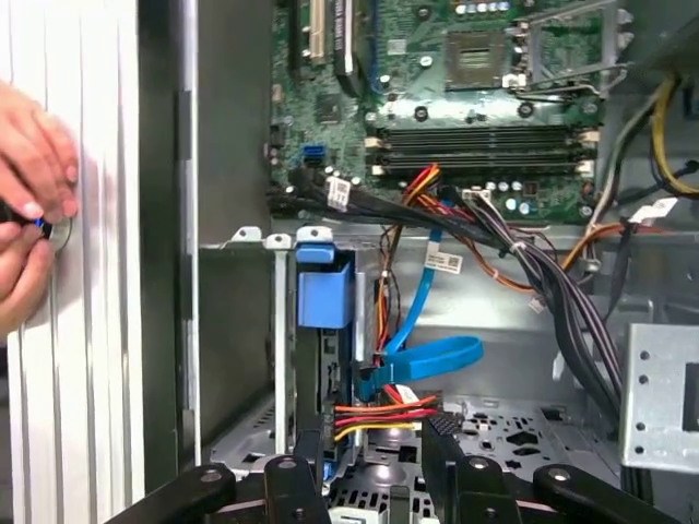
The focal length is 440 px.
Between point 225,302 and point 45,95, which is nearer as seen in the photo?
point 225,302

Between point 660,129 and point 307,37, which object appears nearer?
point 660,129

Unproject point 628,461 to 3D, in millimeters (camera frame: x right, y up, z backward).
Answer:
(118, -82, -180)

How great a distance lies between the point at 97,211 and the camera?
0.41 metres

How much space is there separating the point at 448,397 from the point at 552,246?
0.14 metres

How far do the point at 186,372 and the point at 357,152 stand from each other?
208 millimetres

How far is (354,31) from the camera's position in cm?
26.7

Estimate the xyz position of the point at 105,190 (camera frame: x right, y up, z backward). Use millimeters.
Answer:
(-227, 72, -405)

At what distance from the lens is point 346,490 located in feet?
0.75

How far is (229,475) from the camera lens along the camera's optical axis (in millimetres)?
105

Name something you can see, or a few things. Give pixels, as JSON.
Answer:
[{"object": "blue flat wire", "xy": [437, 354]}]

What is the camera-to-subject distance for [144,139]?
200 millimetres

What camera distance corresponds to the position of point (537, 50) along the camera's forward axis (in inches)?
11.99

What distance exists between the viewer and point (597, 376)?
0.21 meters

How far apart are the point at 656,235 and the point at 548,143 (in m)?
0.12

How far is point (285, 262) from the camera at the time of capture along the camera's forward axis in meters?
0.21

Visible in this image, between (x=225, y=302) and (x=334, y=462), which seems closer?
(x=334, y=462)

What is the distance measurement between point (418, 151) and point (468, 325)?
0.14 meters
